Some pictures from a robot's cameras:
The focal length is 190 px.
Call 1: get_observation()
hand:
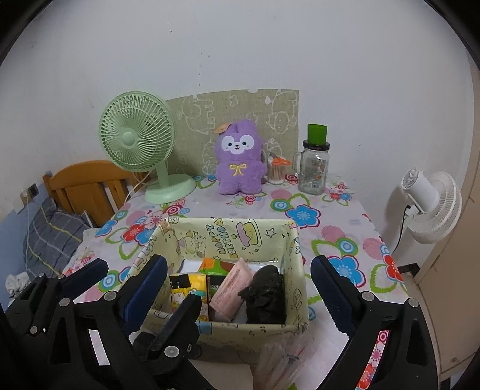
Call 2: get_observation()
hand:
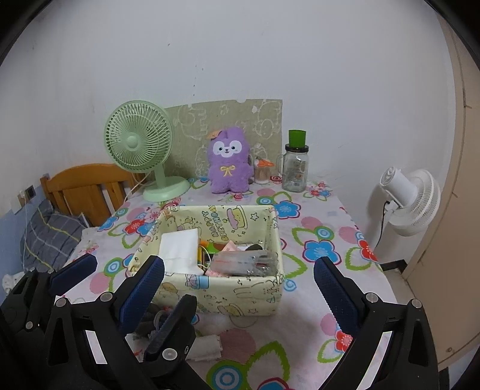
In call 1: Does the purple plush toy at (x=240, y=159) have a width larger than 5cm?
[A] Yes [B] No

[A] Yes

